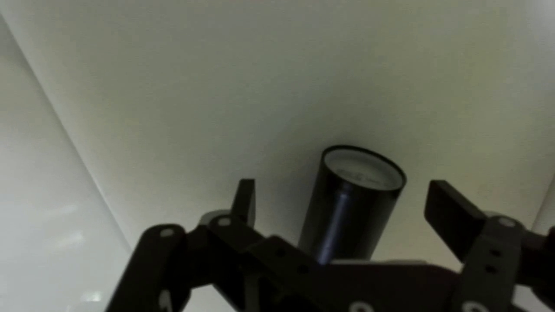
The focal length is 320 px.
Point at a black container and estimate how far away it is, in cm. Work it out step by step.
Pixel: (347, 217)
Opposite edges: (311, 197), (389, 218)
Size in pixels = sqrt((389 - 311)^2 + (218 - 197)^2) = 81 px
True size ≈ 3.9 cm
Depth = focal length * true size / size in pixels = 320 * 3.9 / 81 = 15.4 cm
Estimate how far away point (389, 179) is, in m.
0.15
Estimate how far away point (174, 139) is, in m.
0.14
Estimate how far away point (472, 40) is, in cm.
16.1
